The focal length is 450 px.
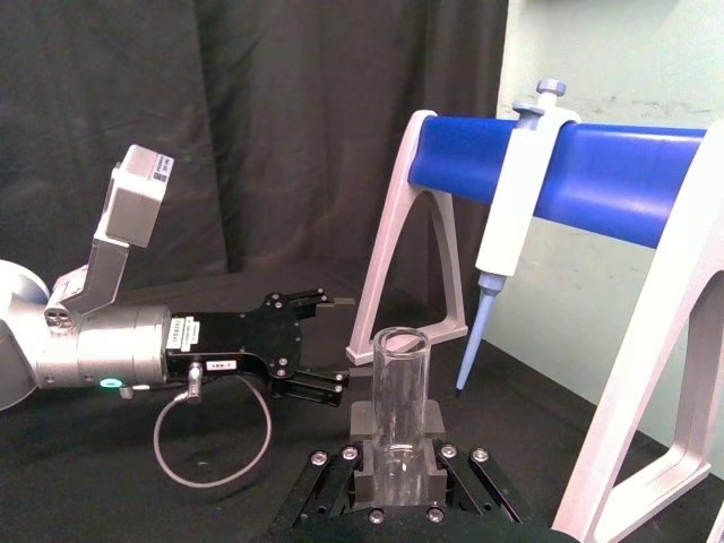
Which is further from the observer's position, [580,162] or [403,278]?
[403,278]

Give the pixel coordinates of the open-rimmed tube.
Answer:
(399, 390)

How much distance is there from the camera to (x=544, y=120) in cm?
30.0

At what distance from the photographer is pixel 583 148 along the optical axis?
0.299 metres

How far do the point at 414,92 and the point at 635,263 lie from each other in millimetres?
456

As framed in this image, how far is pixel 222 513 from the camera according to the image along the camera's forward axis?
0.326m

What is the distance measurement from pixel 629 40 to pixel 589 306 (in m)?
0.413

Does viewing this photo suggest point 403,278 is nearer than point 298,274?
No

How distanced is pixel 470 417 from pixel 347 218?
1.587 ft

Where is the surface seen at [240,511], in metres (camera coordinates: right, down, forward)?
(-0.089, 0.177, 0.327)

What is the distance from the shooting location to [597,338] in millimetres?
769

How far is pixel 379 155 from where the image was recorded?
31.62 inches

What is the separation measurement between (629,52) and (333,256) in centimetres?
56.8

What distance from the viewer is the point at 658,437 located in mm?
708

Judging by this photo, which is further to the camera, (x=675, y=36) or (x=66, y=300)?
(x=675, y=36)

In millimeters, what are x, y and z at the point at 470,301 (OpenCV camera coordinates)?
(226, 61, 928)

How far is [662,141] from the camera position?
0.258 meters

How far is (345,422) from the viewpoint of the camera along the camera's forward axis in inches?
16.73
